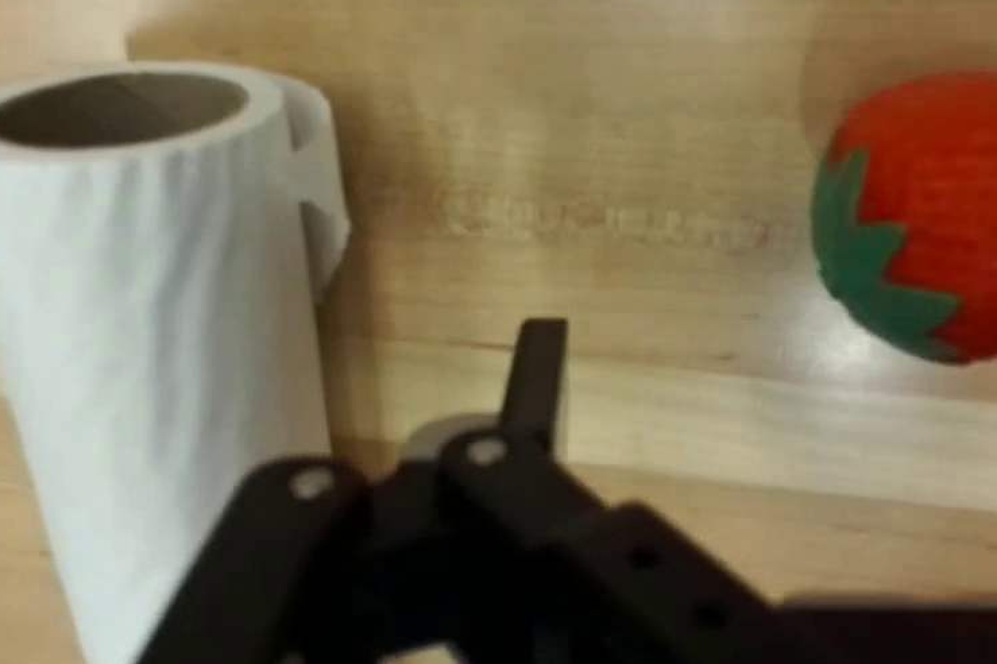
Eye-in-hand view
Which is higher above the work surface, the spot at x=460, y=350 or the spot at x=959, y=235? It's the spot at x=959, y=235.
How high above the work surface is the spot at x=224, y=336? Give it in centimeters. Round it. It's 4 cm up.
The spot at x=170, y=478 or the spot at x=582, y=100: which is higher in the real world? The spot at x=170, y=478 is higher.
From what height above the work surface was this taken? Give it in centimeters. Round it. The camera is at 17 cm.
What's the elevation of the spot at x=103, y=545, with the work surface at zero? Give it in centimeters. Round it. It's 5 cm up.
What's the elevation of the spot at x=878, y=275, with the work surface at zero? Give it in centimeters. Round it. Its height is 4 cm.
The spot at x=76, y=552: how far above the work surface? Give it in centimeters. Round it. Its height is 5 cm.
